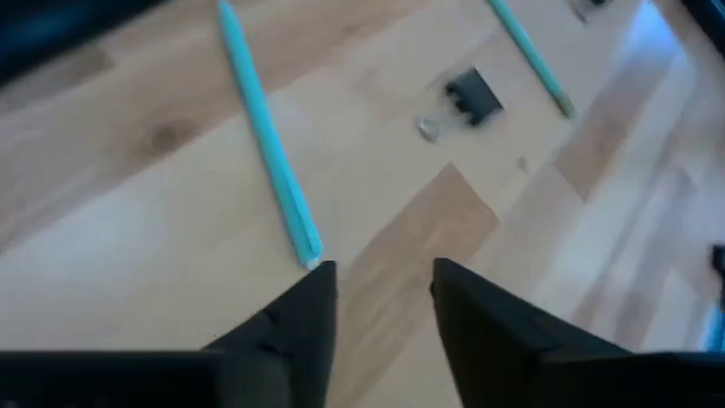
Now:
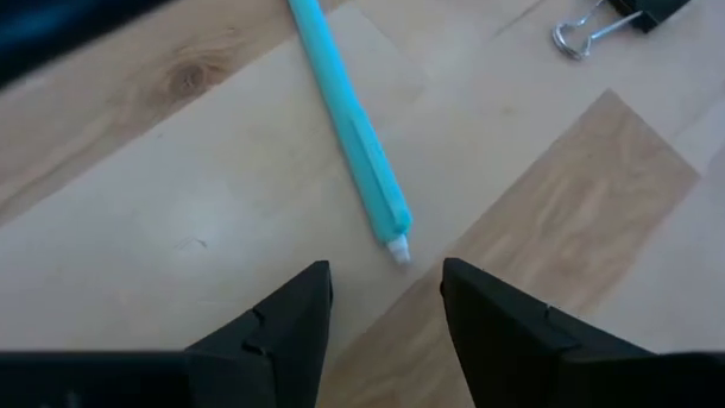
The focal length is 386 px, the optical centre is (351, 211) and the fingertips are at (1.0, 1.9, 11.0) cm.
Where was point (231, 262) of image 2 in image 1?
[194, 273]
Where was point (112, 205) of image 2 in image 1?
[104, 232]
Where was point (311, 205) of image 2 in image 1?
[252, 233]
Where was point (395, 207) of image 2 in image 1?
[310, 238]
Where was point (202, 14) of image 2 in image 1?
[175, 88]
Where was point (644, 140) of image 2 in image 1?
[469, 198]
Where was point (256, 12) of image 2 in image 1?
[215, 91]
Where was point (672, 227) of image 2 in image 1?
[482, 254]
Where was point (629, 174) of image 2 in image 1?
[458, 219]
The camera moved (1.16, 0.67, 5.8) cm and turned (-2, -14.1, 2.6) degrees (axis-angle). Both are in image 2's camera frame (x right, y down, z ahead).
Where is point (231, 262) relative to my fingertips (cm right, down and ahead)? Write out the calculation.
Same point in image 1: (194, 273)
Lens distortion: small
Corrected for the turn = (194, 273) rotated by (2, 14.1, -2.6) degrees = (299, 260)
Disparity in x = 299 - 231 = 68 px
Pixels from centre = 299 - 351 = -52 px
Depth = (focal length * move right - pixels from centre * move ahead) / disparity = (386 * 1.16 - (-52) * 5.8) / 68 = (447.76 - (-301.6)) / 68 = 749.36 / 68 = 11.0 cm
Right of the camera = (x - centre x) * depth / focal length = (231 - 351) * 11.0 / 386 = -3.4 cm
Down from the camera = (y - centre y) * depth / focal length = (262 - 211) * 11.0 / 386 = 1.5 cm
Offset = (right, down, depth) - fingertips = (-3.4, 1.5, 11.0) - (1.0, 1.9, 11.0) = (-4.4, -0.4, 0.0) cm
If I closed now, would that point be between the fingertips? maybe
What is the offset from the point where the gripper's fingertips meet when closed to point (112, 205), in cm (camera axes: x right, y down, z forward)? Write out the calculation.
Same point in image 1: (104, 232)
Lens distortion: small
Corrected for the turn = (104, 232) rotated by (2, 14.1, -2.6) degrees = (223, 225)
Disparity in x = 223 - 112 = 111 px
Pixels from centre = 223 - 351 = -128 px
Depth = (focal length * move right - pixels from centre * move ahead) / disparity = (386 * 1.16 - (-128) * 5.8) / 111 = (447.76 - (-742.4)) / 111 = 1190.16 / 111 = 10.7 cm
Right of the camera = (x - centre x) * depth / focal length = (112 - 351) * 10.7 / 386 = -6.6 cm
Down from the camera = (y - centre y) * depth / focal length = (205 - 211) * 10.7 / 386 = -0.2 cm
Offset = (right, down, depth) - fingertips = (-6.6, -0.2, 10.7) - (1.0, 1.9, 11.0) = (-7.6, -2.1, -0.3) cm
If I closed now, would that point be between the fingertips? no
